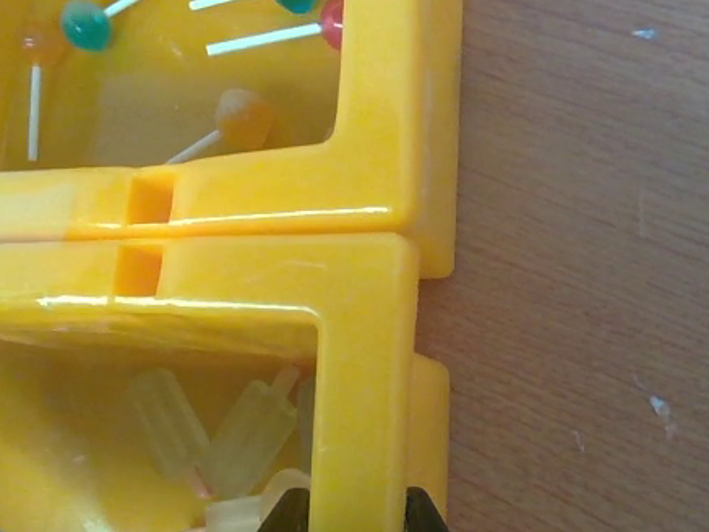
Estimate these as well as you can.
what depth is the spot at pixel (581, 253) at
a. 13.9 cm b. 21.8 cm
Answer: a.
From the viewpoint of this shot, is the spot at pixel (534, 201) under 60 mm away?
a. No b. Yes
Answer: a.
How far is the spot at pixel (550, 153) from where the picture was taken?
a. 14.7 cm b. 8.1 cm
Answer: a.
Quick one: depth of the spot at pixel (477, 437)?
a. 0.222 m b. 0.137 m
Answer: b.
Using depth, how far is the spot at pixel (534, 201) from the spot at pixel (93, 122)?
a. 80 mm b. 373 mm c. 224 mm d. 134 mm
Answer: d.
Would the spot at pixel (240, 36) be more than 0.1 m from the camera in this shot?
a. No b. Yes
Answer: b.
